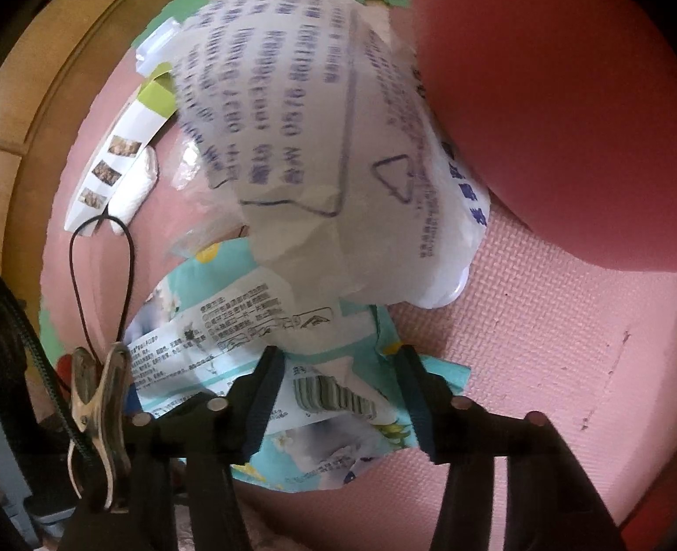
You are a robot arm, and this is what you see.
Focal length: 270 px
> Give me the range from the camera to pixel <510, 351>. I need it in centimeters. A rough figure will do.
about 11cm
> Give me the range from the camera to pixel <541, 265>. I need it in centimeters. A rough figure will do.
about 11cm
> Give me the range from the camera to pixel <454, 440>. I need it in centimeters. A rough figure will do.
about 6cm
